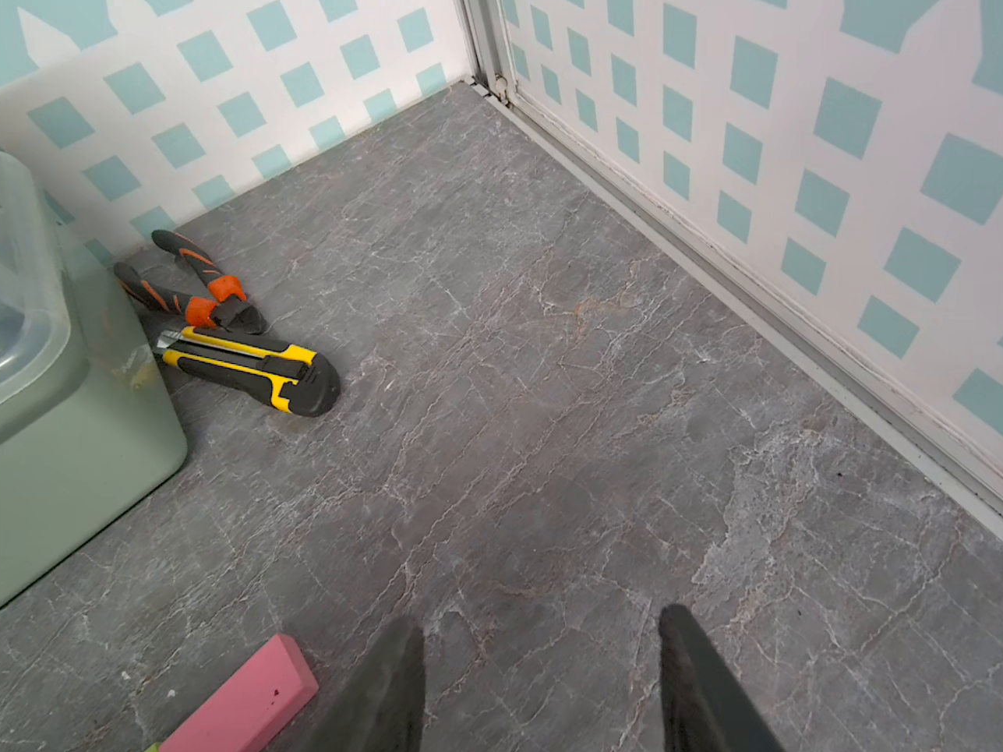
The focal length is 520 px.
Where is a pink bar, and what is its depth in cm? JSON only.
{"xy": [219, 739], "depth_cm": 22.2}
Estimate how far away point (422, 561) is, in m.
0.265
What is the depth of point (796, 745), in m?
0.201
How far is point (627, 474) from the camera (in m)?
0.272
